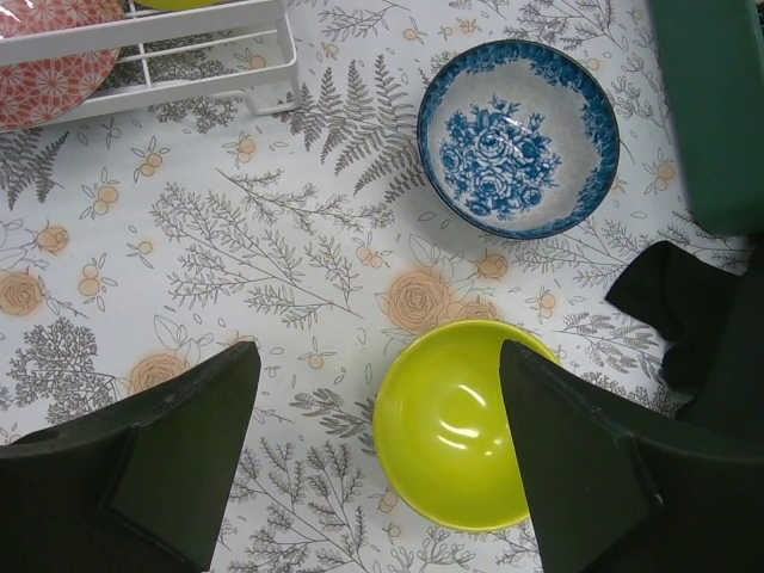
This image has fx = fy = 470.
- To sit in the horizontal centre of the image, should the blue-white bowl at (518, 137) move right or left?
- left
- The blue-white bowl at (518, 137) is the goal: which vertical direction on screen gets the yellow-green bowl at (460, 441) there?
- up
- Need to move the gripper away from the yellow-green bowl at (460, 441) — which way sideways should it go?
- left
